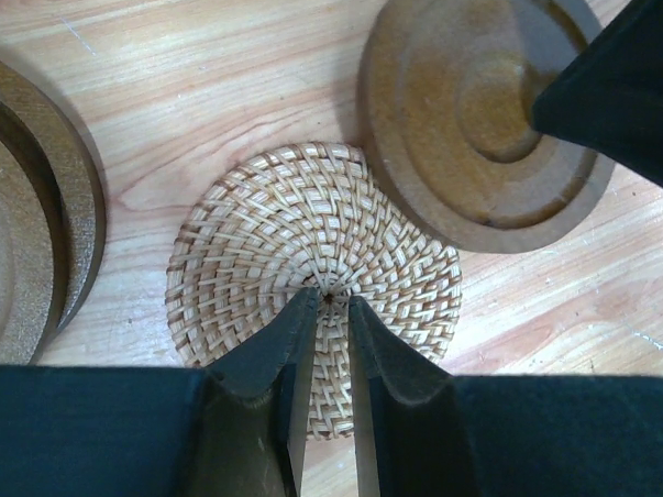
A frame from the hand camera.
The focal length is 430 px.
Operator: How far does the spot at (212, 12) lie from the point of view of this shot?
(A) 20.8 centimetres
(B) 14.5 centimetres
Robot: (B) 14.5 centimetres
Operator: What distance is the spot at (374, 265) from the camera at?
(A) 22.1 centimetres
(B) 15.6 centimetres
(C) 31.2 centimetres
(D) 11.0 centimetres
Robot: (B) 15.6 centimetres
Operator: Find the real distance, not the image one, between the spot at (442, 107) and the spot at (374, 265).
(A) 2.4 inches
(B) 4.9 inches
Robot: (A) 2.4 inches
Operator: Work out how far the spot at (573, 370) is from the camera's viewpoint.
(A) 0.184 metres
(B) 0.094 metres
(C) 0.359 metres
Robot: (A) 0.184 metres
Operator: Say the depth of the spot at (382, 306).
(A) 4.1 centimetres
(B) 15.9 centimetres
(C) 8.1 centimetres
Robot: (B) 15.9 centimetres
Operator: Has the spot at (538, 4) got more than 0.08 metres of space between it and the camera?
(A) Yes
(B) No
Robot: (A) Yes
